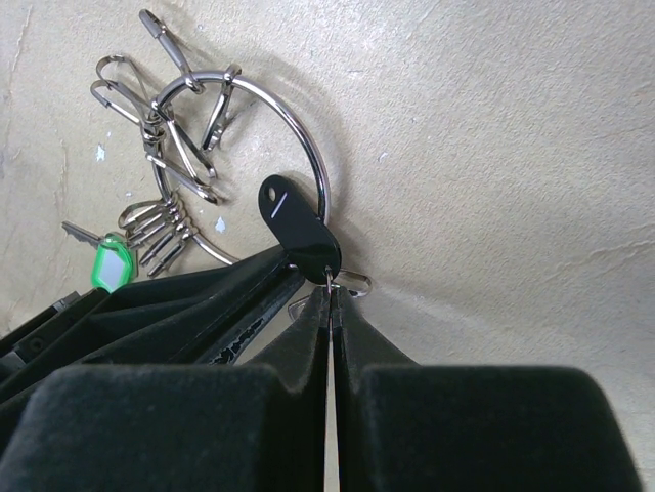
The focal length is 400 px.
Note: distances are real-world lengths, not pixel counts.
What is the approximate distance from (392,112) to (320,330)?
7.7 cm

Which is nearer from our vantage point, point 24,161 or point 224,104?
point 224,104

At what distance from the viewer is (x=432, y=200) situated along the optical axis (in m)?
0.140

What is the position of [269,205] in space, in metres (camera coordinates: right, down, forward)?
(-0.025, -0.017, 0.154)

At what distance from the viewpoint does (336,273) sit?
15.2 centimetres

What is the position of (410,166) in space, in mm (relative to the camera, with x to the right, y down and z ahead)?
(26, -29, 138)

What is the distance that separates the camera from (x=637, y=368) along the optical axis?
135mm

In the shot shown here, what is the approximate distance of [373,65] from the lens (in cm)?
13.0

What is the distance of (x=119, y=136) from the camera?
0.598 ft

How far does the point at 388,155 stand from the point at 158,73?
3.97 inches

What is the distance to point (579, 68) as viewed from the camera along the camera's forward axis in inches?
4.32

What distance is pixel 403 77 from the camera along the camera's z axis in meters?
0.128

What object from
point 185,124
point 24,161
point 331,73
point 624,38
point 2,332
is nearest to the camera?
point 624,38

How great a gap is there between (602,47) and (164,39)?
145 mm

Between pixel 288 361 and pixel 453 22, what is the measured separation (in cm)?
10.6

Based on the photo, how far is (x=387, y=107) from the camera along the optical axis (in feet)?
0.437

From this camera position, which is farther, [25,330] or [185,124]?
[185,124]

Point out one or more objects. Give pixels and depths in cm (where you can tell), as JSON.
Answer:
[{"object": "keyring", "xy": [311, 144]}, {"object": "green-headed key", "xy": [111, 263], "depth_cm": 21.8}, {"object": "black oval tag", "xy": [301, 233], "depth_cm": 15.1}]
